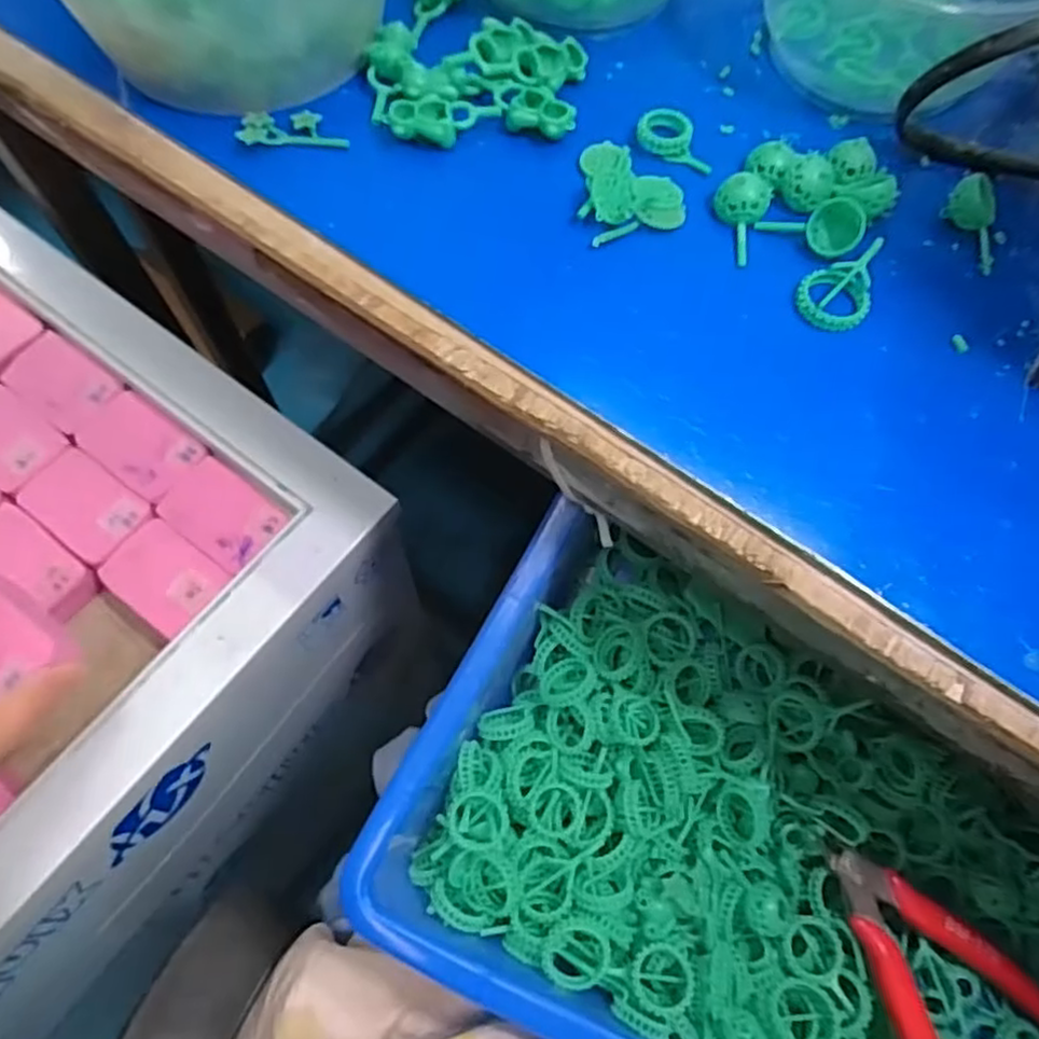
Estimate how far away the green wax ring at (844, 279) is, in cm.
26.7
